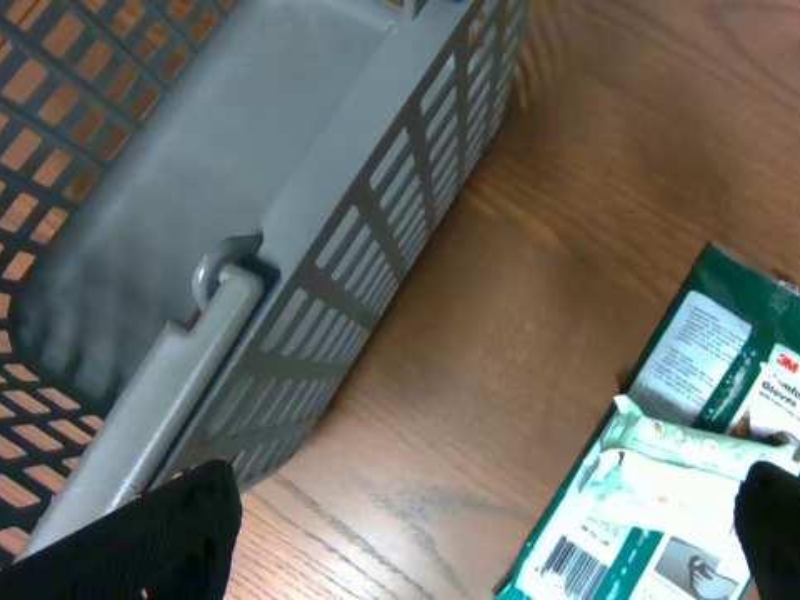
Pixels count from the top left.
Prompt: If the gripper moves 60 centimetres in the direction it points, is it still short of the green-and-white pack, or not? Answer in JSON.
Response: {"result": false}

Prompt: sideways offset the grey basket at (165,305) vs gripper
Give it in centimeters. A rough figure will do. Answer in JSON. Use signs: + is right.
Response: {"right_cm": -23}

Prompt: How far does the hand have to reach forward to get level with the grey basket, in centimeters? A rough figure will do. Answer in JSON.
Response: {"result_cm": 28}

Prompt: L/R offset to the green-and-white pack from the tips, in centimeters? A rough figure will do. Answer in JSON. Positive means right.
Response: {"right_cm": 19}

